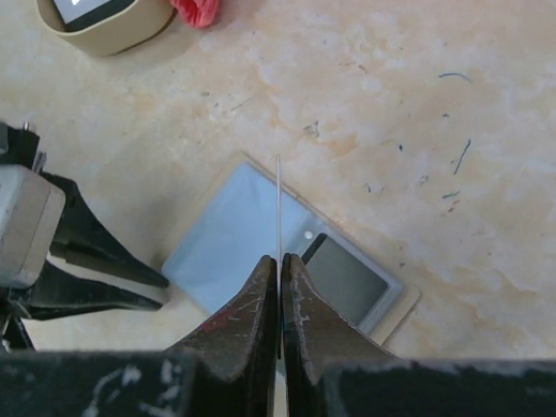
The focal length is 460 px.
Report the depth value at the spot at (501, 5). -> 29.7cm.
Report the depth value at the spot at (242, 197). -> 31.7cm.
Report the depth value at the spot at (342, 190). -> 30.9cm.
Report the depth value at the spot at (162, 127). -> 35.4cm.
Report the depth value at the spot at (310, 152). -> 31.9cm.
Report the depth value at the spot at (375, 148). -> 30.7cm.
